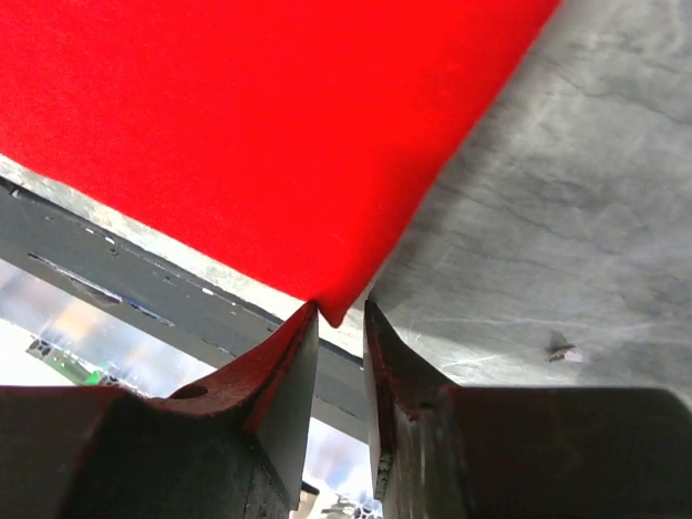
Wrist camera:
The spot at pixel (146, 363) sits 15.9 inches from the camera.
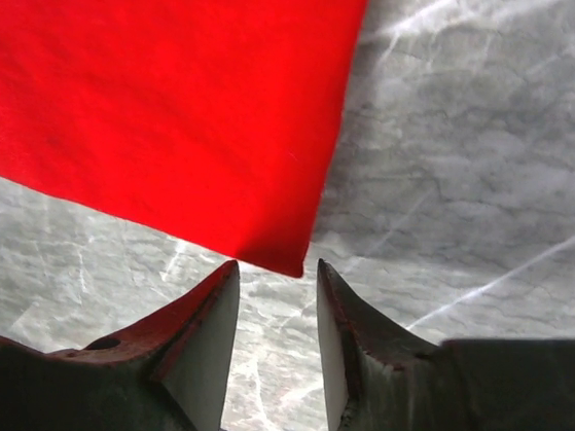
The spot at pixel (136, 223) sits 7.6 inches from the camera.
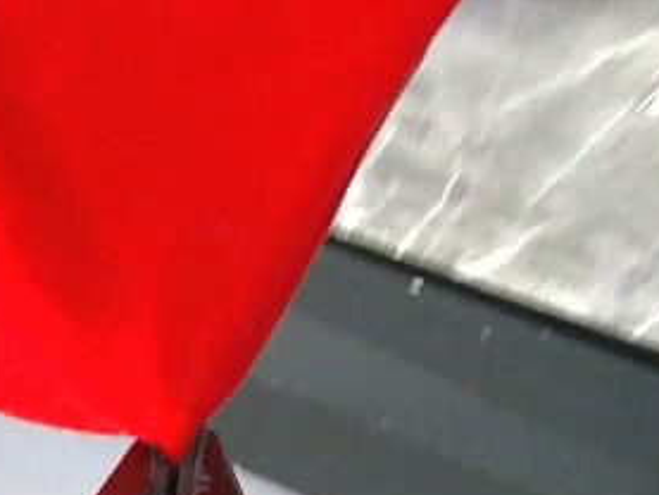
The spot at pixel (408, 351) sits 12.7 inches from the camera.
